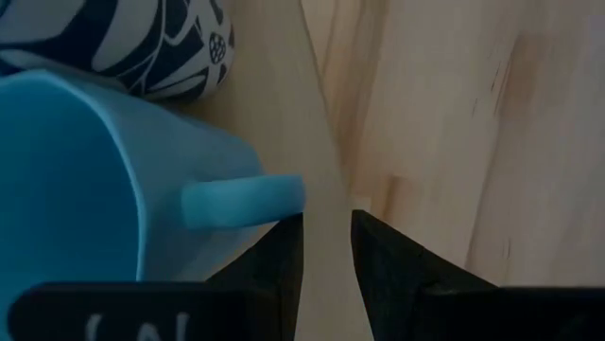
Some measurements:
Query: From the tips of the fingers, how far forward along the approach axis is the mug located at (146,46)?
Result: 21 millimeters
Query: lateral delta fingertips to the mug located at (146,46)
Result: left by 67 millimeters
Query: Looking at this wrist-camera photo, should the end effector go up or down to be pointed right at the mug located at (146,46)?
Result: up
